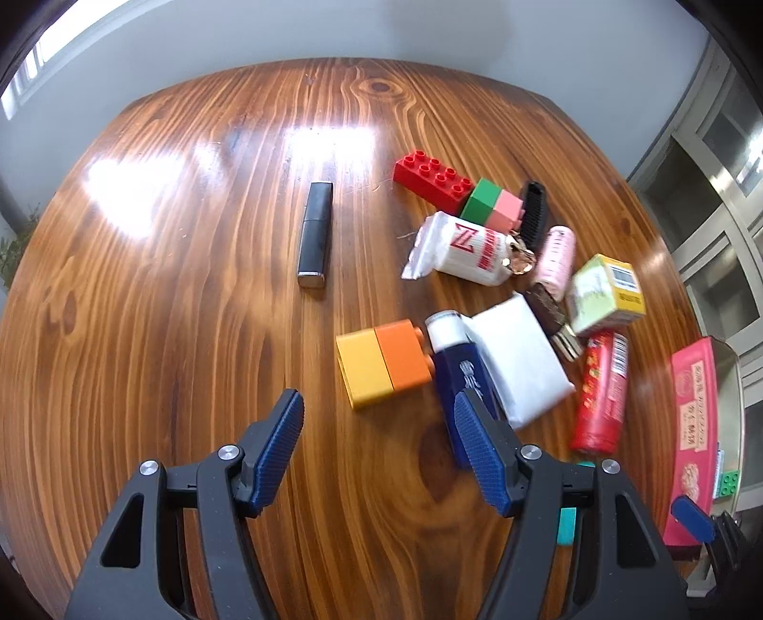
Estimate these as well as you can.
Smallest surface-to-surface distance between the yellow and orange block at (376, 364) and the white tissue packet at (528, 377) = 3.6 centimeters
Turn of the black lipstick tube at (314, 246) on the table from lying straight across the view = 88 deg
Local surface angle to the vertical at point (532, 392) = 85 deg
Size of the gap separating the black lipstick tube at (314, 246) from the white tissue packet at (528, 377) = 8.4 centimeters
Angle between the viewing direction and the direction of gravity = 27 deg
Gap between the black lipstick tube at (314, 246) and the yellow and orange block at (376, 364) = 4.4 centimeters
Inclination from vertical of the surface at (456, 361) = 82 deg
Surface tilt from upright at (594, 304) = 0 deg
